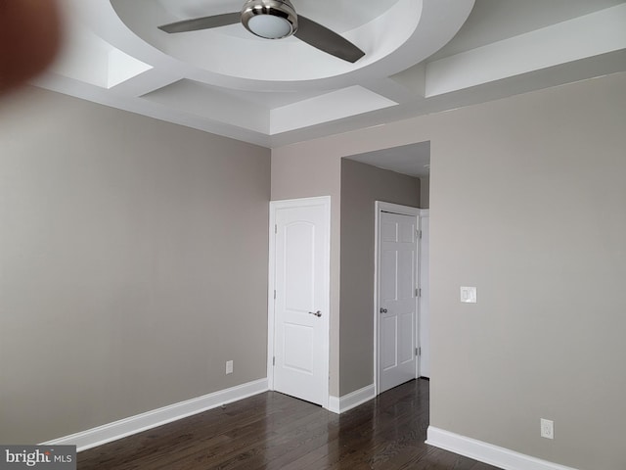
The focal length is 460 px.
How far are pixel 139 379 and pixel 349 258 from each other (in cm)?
201

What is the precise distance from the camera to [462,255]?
331cm

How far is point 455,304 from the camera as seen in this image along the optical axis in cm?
334

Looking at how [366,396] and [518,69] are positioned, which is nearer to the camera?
[518,69]

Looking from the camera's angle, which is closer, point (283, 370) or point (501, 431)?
point (501, 431)

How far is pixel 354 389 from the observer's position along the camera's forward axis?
4219 millimetres

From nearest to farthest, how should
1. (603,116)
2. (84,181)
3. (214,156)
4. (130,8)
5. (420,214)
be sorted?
(130,8) → (603,116) → (84,181) → (214,156) → (420,214)

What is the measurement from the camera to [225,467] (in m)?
3.03

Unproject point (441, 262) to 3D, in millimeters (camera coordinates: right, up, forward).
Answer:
(959, -208, 3414)

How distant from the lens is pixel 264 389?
4.54 metres

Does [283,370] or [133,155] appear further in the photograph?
[283,370]

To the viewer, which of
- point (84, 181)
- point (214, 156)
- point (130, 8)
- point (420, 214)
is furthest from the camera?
point (420, 214)

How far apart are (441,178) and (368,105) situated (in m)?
0.79

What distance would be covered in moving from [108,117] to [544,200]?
123 inches

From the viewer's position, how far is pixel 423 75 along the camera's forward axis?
3188 mm

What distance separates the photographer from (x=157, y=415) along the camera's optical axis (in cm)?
366

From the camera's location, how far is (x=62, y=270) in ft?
10.3

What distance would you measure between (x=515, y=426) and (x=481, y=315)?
29.0 inches

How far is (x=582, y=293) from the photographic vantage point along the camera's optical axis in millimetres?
2805

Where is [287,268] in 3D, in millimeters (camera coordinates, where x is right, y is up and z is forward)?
(-255, -332, 4508)

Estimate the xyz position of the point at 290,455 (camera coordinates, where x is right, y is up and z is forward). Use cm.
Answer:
(-16, -155, 321)

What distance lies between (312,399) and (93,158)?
9.11 ft

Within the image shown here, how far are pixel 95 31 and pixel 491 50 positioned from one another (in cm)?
232
